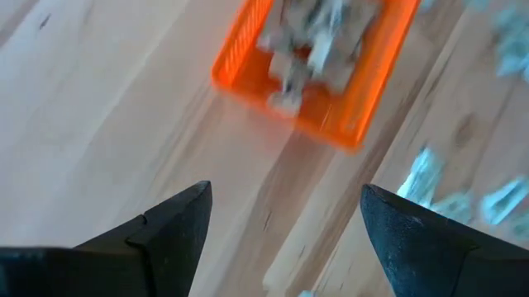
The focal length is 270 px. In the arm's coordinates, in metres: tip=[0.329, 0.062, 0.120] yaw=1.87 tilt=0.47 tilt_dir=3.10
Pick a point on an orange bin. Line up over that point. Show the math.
Orange bin: at (335, 116)
Where the gripper would land: (255, 186)
Offset right in the picture ≈ 0.068 m
Offset up in the picture ≈ 0.061 m
Picture right, in the arm's axes = (cos(yaw), sin(yaw)) = (cos(1.87), sin(1.87)) = (-0.295, 0.956)
Picture up, in the arm's axes = (-sin(yaw), cos(yaw)) = (-0.956, -0.295)
Move = offset right * picture right + offset up * picture up = 0.068 * (-0.295, 0.956) + 0.061 * (-0.956, -0.295) = (-0.078, 0.047) m
Target = tip + move = (0.329, 0.062) + (-0.078, 0.047) = (0.251, 0.109) m
Length of the move = sqrt((-0.078)^2 + 0.047^2) = 0.091 m
Lined up already (within 0.02 m)? 0.091 >= 0.02, so no
